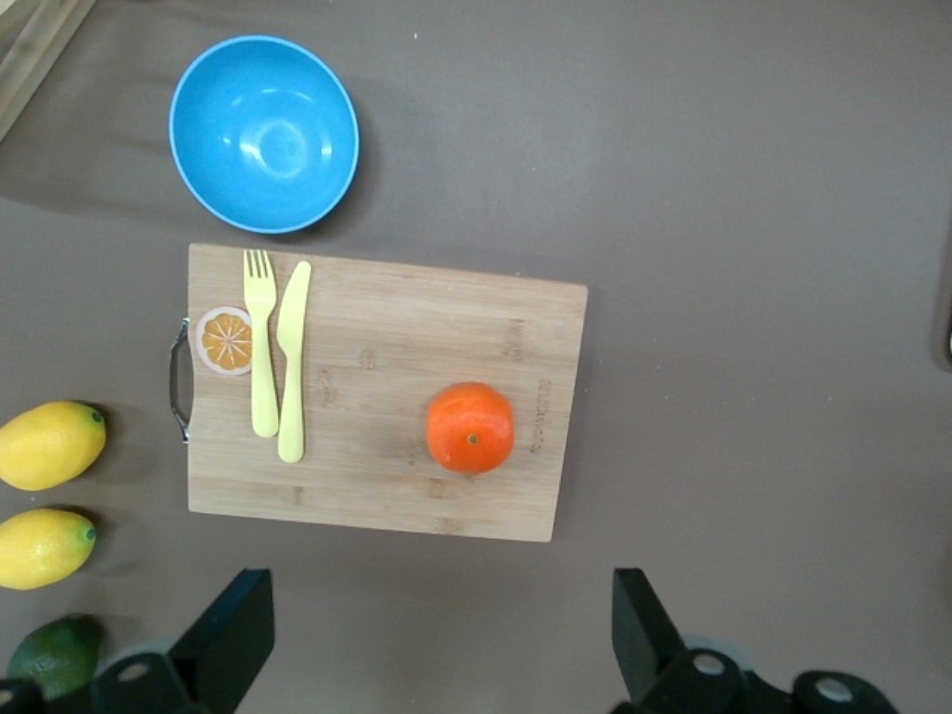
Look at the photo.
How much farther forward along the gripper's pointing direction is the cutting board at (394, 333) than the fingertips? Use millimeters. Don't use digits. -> Three hundred twenty-eight millimetres
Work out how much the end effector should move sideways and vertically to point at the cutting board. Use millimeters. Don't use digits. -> Left: sixty-three millimetres, up: fifty-eight millimetres
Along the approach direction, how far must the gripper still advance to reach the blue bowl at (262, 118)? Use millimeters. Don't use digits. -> Three hundred one millimetres
